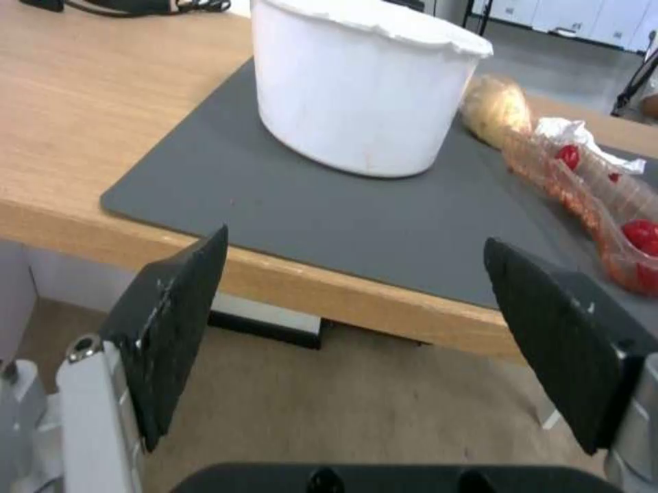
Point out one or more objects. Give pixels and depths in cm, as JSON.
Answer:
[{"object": "bowl", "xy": [364, 89], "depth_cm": 25.1}]

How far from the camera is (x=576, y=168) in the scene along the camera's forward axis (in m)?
0.363

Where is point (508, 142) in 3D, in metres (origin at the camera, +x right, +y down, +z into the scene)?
(0.211, -0.094, 0.393)

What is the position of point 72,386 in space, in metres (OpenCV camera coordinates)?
(-0.052, 0.021, 0.066)

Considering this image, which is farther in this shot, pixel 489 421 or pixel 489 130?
pixel 489 421

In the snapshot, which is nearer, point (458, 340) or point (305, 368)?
point (458, 340)

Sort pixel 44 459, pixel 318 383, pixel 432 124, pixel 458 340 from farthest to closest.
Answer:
pixel 318 383 → pixel 432 124 → pixel 458 340 → pixel 44 459

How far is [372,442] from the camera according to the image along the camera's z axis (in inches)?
40.23

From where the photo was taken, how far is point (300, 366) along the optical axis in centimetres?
114.9

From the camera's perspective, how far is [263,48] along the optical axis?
0.277 metres

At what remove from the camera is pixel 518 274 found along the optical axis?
4.19 inches

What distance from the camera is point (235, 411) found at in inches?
39.64

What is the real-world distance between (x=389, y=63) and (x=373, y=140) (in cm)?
4.7

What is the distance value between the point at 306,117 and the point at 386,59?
0.073 m

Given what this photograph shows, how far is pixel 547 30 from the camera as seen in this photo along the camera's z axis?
2515 mm

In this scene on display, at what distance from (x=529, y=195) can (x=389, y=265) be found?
207mm

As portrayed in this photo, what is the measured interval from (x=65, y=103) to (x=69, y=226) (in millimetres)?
147

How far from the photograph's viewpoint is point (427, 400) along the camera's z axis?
1.154 meters
